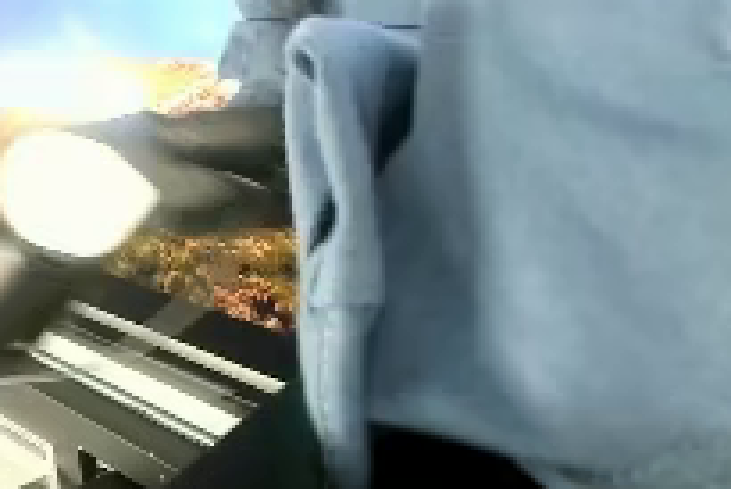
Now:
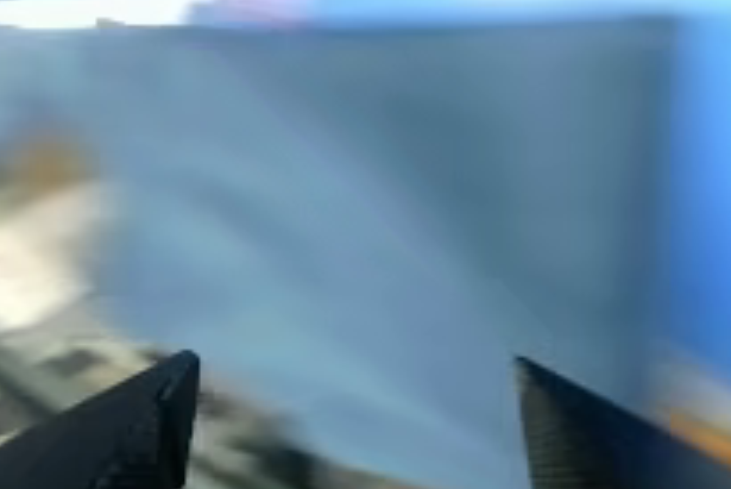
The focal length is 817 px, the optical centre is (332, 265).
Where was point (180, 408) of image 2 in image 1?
on the gripper
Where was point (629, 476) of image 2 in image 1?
on the gripper
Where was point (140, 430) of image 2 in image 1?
on the gripper
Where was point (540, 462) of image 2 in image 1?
on the gripper
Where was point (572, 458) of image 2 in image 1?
on the gripper
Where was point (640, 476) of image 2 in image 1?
on the gripper
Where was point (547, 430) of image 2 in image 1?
on the gripper
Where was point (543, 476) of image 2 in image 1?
on the gripper
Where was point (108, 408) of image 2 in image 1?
on the gripper
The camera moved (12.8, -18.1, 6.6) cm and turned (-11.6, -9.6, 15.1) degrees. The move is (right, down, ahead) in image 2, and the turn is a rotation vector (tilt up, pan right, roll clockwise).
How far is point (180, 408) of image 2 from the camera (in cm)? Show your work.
Same point in image 1: it moves with the camera, so can't triangulate
Depth ~ 15.3 cm
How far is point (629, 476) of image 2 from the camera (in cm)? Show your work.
Same point in image 1: it moves with the camera, so can't triangulate
Depth ~ 11.4 cm
